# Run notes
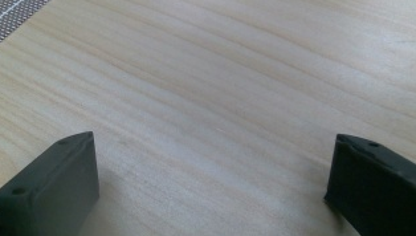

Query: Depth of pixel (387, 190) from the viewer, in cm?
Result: 7.1 centimeters
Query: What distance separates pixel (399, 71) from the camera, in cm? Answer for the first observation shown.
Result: 13.5 centimeters
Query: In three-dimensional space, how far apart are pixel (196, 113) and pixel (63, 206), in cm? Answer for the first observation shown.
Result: 6.4 centimeters
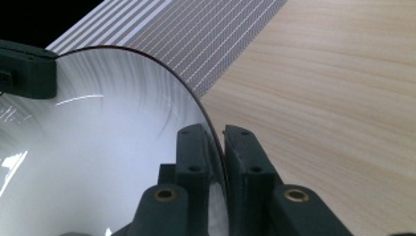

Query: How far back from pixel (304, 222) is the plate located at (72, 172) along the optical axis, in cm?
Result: 10.6 centimeters
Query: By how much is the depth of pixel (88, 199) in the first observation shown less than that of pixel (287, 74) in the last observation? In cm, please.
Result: 13.6 centimeters
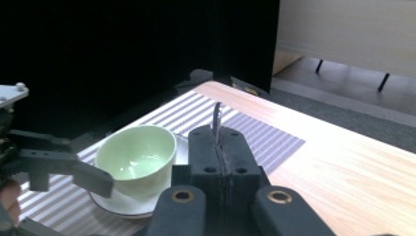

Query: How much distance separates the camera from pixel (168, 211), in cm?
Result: 6.3 centimeters
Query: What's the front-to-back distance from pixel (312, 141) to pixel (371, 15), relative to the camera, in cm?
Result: 91.2 centimeters
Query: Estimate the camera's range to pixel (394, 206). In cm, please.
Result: 37.8 centimeters
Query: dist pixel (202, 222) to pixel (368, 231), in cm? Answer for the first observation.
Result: 4.8 centimeters
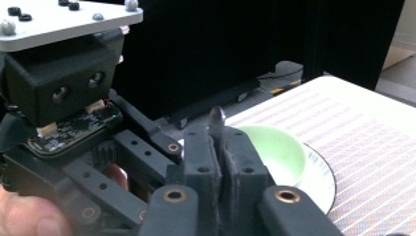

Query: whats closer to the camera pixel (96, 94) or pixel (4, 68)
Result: pixel (4, 68)
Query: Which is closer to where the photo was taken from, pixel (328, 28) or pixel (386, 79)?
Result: pixel (328, 28)
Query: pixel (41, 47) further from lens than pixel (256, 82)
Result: no
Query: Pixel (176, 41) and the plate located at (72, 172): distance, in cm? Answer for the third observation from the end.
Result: 18.1 centimeters
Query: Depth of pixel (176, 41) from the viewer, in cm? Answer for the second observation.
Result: 29.9 centimeters
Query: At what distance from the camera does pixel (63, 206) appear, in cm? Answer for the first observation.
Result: 6.6 centimeters
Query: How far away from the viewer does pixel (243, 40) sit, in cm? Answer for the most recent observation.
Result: 154.0 centimeters
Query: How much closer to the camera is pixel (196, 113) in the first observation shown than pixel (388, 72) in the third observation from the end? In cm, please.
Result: 7.6 centimeters
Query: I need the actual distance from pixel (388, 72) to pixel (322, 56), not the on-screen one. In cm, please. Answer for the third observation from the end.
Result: 4.5 centimeters
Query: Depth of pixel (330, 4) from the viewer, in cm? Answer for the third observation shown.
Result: 152.0 centimeters
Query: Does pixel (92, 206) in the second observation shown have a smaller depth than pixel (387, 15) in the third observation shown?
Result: yes
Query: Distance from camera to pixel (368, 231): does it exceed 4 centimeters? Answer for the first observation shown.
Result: yes
